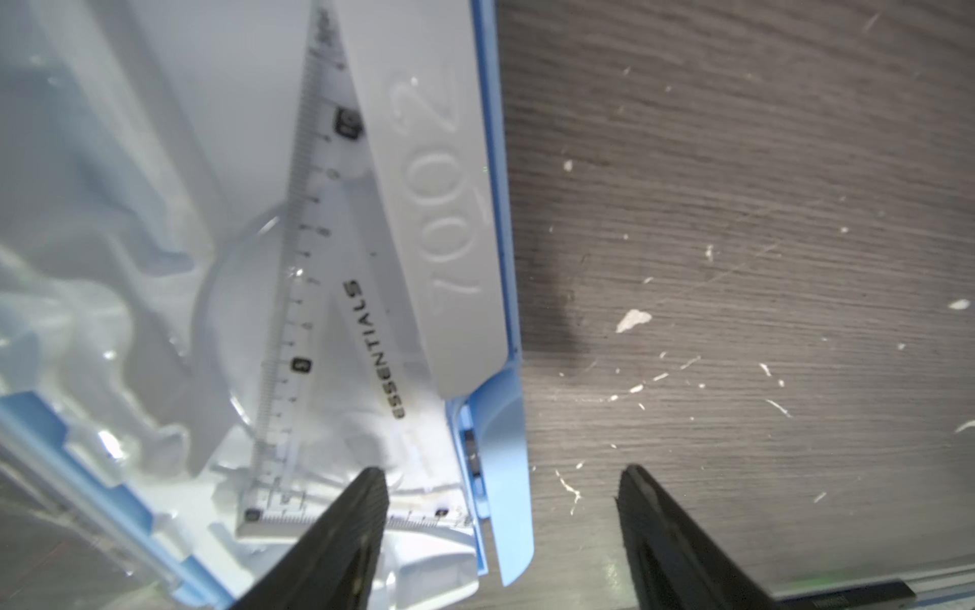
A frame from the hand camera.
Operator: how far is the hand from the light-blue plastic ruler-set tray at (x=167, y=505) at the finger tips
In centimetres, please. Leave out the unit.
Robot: 8.3
